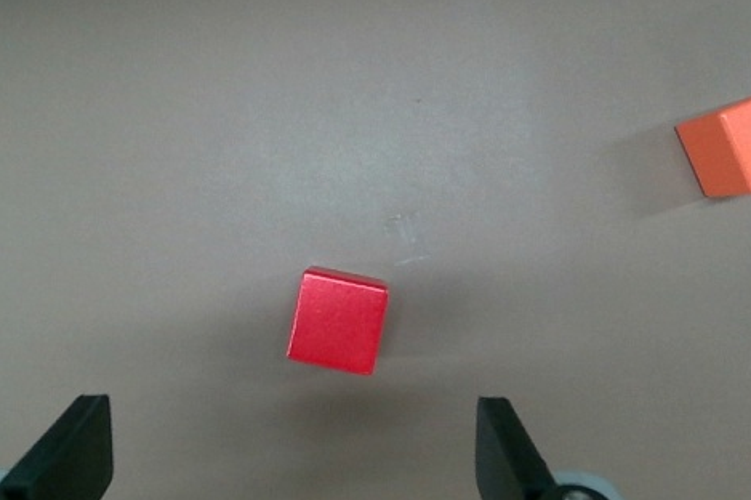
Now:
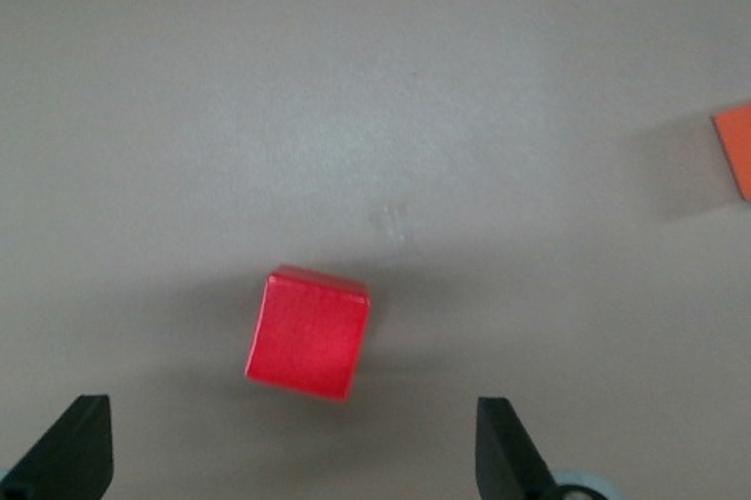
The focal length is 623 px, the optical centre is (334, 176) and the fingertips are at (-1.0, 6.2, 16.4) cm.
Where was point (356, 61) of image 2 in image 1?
[368, 92]
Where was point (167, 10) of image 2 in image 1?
[207, 56]
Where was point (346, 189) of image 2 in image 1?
[364, 200]
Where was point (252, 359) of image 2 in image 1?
[292, 343]
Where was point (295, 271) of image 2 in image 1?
[325, 270]
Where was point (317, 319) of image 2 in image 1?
[345, 308]
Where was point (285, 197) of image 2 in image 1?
[313, 209]
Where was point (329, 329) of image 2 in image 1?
[355, 316]
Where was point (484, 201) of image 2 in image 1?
[482, 206]
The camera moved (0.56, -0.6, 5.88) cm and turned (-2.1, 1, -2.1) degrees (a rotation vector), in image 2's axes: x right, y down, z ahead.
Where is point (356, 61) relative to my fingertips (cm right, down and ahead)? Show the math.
Same point in image 1: (368, 92)
Lens distortion: small
Corrected for the turn = (368, 92) rotated by (2.1, -1, 2.1) degrees = (361, 70)
Parallax in y = 70 − 61 = 9 px, too small to triangulate
Depth ≈ 33.6 cm
Right of the camera = (x − centre x) × depth / focal length = (356 − 334) × 33.6 / 623 = 1.2 cm
Down from the camera = (y − centre y) × depth / focal length = (61 − 176) × 33.6 / 623 = -6.2 cm
Offset = (right, down, depth) − fingertips = (1.2, -6.2, 33.6) − (-1.0, 6.2, 16.4) = (2.2, -12.4, 17.2) cm
If I closed now, would that point be between the fingertips? no
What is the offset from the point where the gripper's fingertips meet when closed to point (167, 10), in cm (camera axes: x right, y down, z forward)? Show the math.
Same point in image 1: (207, 56)
Lens distortion: small
Corrected for the turn = (207, 56) rotated by (2.1, -1, 2.1) degrees = (200, 27)
Parallax in x = 200 − 167 = 33 px
Pixels from centre = 200 − 334 = -134 px
Depth = (focal length × move right − pixels from centre × move ahead) / parallax = (623 × 0.56 − (-134) × 5.88) / 33 = (348.88 − (-787.92)) / 33 = 1136.8 / 33 = 34.4 cm
Right of the camera = (x − centre x) × depth / focal length = (167 − 334) × 34.4 / 623 = -9.2 cm
Down from the camera = (y − centre y) × depth / focal length = (10 − 176) × 34.4 / 623 = -9.2 cm
Offset = (right, down, depth) − fingertips = (-9.2, -9.2, 34.4) − (-1.0, 6.2, 16.4) = (-8.2, -15.4, 18.0) cm
If I closed now, would that point be between the fingertips? no
